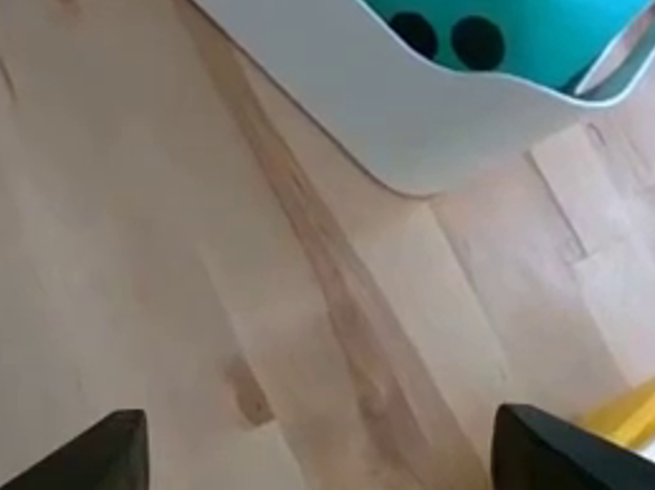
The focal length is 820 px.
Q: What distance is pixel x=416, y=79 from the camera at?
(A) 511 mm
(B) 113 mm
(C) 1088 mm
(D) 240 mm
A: D
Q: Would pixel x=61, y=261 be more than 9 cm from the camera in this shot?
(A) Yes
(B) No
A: A
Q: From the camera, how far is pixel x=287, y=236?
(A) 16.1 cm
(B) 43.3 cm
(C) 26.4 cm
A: C
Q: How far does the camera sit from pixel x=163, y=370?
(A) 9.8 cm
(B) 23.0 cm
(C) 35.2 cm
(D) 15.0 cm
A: B
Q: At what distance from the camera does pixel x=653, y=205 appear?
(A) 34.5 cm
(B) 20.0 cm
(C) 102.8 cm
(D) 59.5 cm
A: A
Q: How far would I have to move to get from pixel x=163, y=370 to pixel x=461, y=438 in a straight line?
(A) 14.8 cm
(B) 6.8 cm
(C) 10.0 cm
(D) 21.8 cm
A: C
